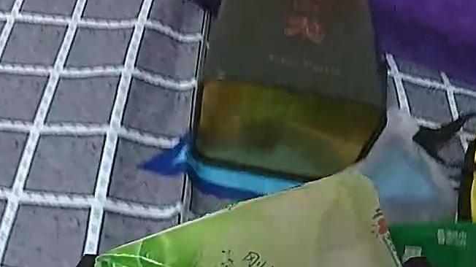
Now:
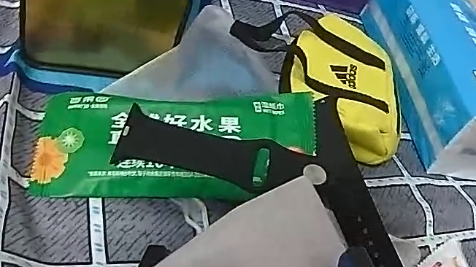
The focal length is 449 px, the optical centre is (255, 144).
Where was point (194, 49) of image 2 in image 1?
[379, 160]
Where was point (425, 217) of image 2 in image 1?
out of view
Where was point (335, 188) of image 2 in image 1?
out of view
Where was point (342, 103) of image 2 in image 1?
out of view
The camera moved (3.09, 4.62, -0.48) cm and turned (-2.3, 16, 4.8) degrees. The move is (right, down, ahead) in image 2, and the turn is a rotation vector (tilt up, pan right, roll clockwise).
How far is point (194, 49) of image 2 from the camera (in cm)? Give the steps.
Same point in image 1: (379, 160)
Lens distortion: small
Corrected for the turn = (379, 160) rotated by (2.3, -16, -4.8) degrees = (251, 137)
Disparity in y = 137 - 49 = 88 px
Pixels from centre = 137 - 144 = -7 px
Depth = (focal length * move down - pixels from centre * move ahead) / disparity = (449 * 4.62 - (-7) * (-0.48)) / 88 = (2074.38 - 3.36) / 88 = 2071.02 / 88 = 23.5 cm
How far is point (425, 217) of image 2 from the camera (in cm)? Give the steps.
Same point in image 1: out of view, so can't triangulate
Estimated depth: about 23.5 cm
